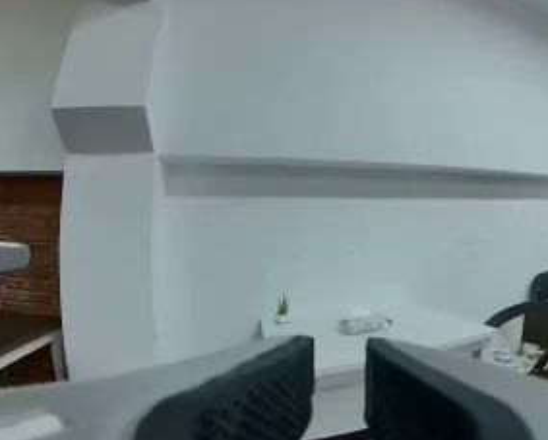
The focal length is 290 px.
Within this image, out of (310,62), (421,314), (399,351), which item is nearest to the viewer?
(399,351)

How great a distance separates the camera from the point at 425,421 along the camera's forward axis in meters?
0.070

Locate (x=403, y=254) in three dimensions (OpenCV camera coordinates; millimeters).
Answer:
(687, 198, 1457)

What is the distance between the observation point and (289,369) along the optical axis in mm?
94

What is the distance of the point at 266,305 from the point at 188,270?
392mm

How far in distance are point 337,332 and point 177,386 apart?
114.1 centimetres

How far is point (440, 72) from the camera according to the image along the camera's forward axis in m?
1.393

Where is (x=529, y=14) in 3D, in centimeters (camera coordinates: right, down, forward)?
(216.6, -181.7, 156.6)

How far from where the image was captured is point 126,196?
1.174 metres

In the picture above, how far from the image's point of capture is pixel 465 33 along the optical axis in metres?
1.449

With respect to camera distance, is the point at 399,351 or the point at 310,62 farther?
the point at 310,62

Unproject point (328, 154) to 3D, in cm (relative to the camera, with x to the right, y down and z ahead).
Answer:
(24.1, -30.0, 128.7)

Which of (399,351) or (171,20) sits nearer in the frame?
(399,351)

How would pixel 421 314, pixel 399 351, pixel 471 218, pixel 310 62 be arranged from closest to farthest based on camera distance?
pixel 399 351 < pixel 421 314 < pixel 310 62 < pixel 471 218

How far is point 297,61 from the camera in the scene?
131.2cm

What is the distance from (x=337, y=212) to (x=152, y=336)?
1.002m

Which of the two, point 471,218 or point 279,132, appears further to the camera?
point 471,218

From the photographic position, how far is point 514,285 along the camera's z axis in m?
1.511

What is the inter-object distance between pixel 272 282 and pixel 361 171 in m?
0.725

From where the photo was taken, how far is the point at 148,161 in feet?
3.910

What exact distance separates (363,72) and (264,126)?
1.990 ft

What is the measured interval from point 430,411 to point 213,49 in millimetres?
1530

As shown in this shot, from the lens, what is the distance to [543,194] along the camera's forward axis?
1.591 m
